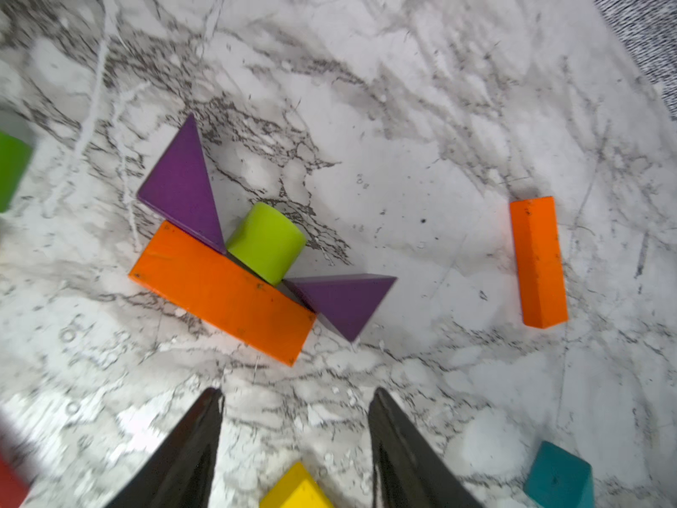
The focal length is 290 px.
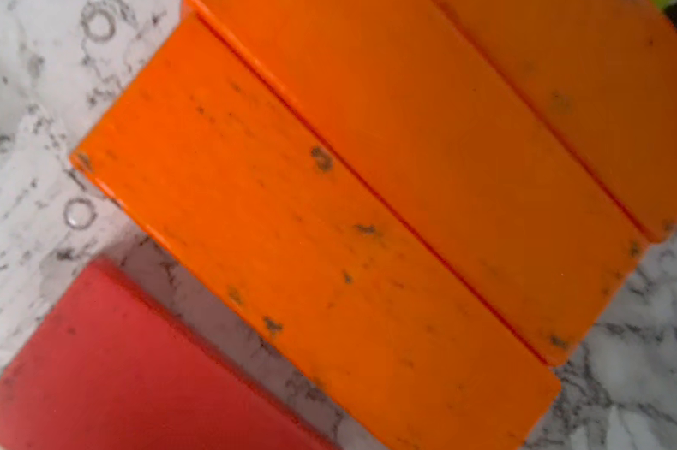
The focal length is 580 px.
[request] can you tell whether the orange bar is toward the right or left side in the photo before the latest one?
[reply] Left
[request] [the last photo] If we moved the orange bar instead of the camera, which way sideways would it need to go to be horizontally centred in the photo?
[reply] Right
